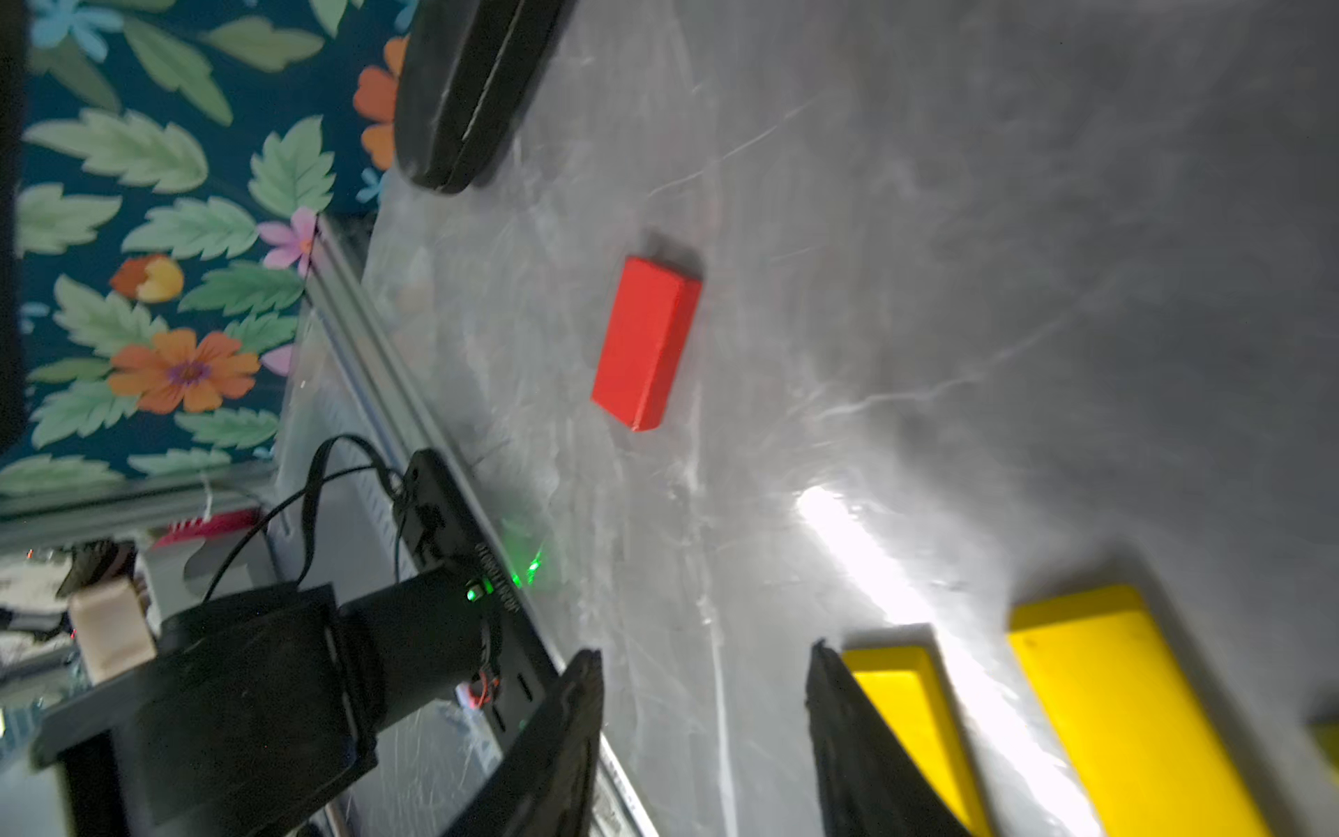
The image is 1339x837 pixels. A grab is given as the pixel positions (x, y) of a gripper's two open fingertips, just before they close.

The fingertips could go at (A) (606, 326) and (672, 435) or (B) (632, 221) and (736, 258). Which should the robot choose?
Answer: A

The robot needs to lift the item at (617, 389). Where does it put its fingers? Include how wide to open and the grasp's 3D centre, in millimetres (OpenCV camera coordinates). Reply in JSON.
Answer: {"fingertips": [[606, 321], [699, 372]], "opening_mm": 51, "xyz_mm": [-13, -25, 189]}

